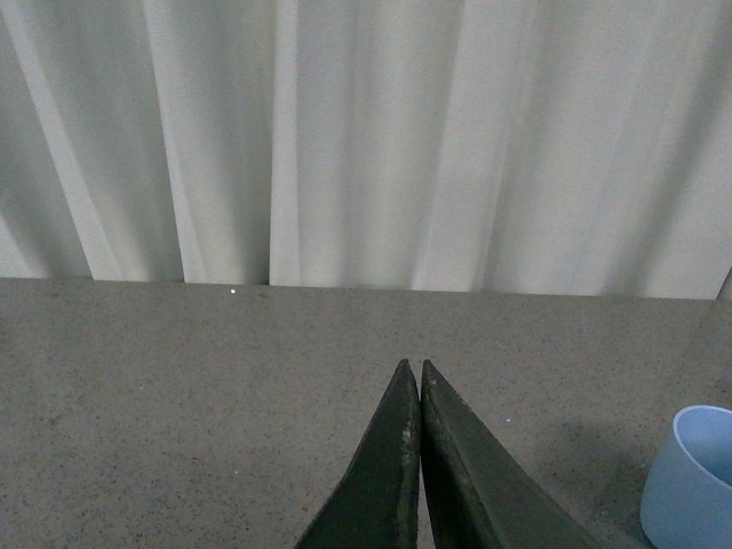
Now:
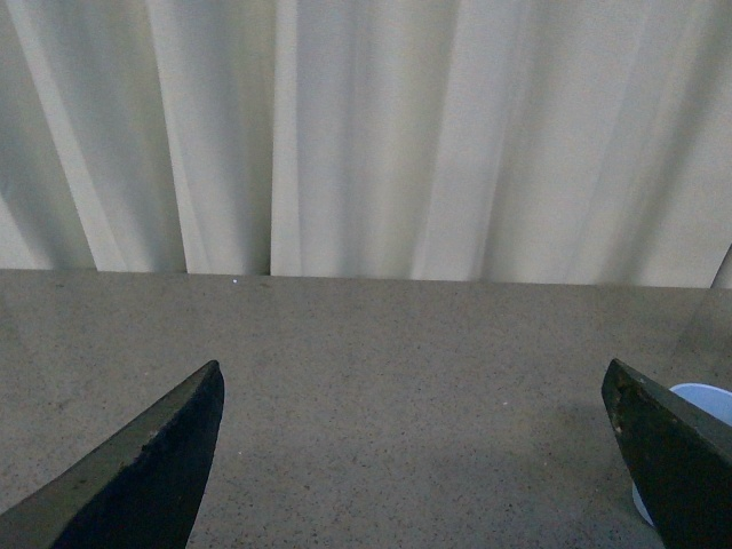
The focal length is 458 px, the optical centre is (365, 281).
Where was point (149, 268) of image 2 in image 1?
[145, 277]
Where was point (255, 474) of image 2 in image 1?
[252, 494]
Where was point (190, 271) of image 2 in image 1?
[187, 281]
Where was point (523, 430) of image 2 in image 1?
[527, 449]
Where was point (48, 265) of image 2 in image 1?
[43, 274]
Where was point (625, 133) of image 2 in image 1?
[630, 143]
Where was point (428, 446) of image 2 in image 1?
hidden
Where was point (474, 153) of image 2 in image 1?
[476, 163]
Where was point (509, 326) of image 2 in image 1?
[512, 339]
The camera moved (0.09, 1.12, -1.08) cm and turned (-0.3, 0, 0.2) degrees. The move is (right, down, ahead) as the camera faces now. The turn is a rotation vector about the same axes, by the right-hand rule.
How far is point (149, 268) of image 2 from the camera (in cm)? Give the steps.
Match in image 1: (145, 277)
Lens distortion: small
Corrected for the turn = (145, 277) rotated by (0.3, 0, -0.2) degrees = (145, 275)
Parallax in y = 275 - 268 = 7 px, too small to triangulate
Estimated depth ≈ 68.2 cm
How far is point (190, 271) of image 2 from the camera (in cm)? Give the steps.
Match in image 1: (187, 281)
Lens distortion: small
Corrected for the turn = (187, 281) rotated by (0.3, 0, -0.2) degrees = (187, 279)
Parallax in y = 279 - 271 = 8 px, too small to triangulate
Estimated depth ≈ 67.4 cm
